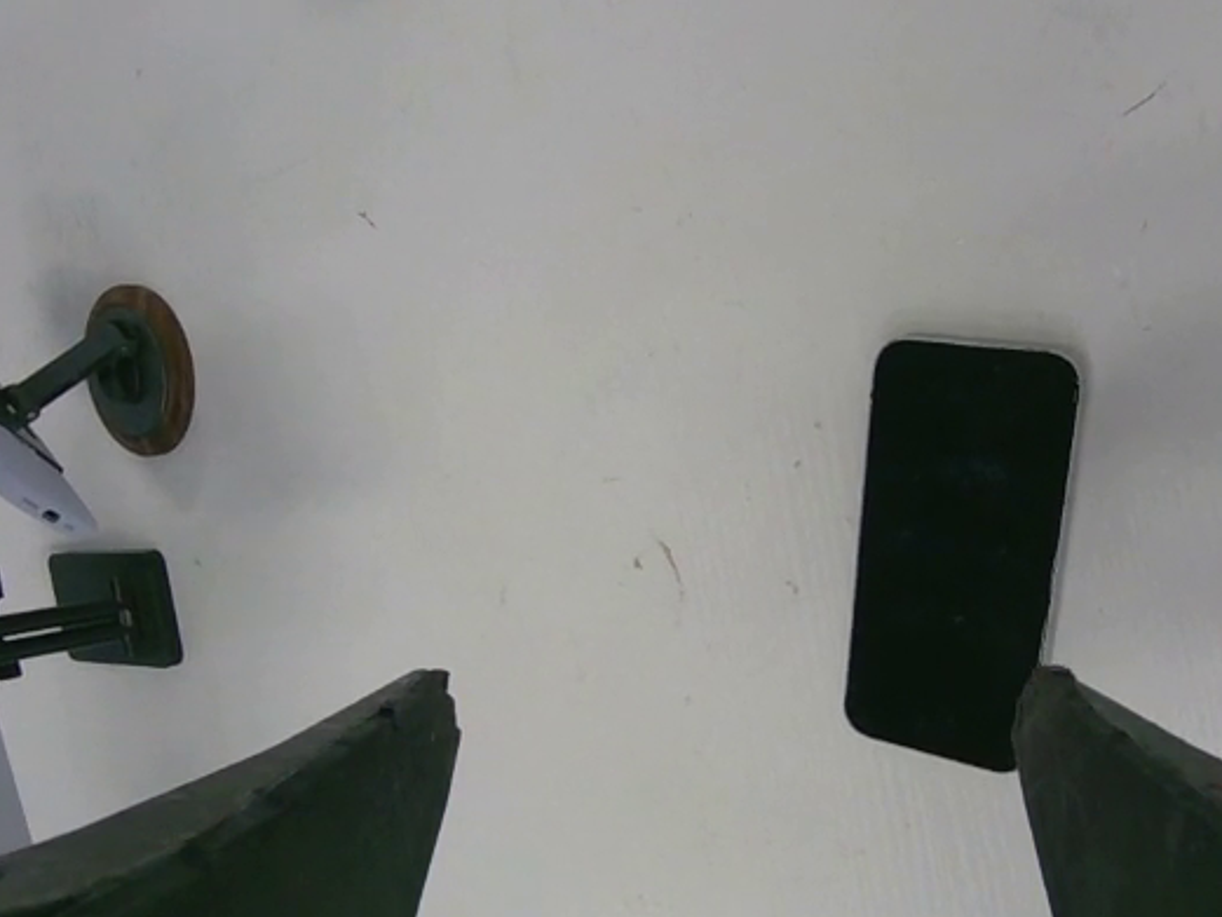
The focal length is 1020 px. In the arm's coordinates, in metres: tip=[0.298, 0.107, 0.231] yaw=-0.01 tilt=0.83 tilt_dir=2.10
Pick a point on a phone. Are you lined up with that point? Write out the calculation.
Phone: pixel (972, 402)
Going straight down, the gripper lands at: (1057, 508)
Gap right in the picture ~ -0.029 m
Gap up in the picture ~ 0.033 m
Picture right, in the arm's axes = (cos(yaw), sin(yaw)) = (cos(-0.01), sin(-0.01)) = (1.000, -0.010)
Picture up, in the arm's axes = (-sin(yaw), cos(yaw)) = (0.010, 1.000)
Move = gap right * picture right + gap up * picture up = -0.029 * (1.000, -0.010) + 0.033 * (0.010, 1.000) = (-0.029, 0.033) m
Goal = tip + move = (0.298, 0.107) + (-0.029, 0.033) = (0.269, 0.140) m
Length of the move = sqrt((-0.029)**2 + 0.033**2) = 0.044 m
Lined up (within 0.02 m)? 0.044 >= 0.02, so no
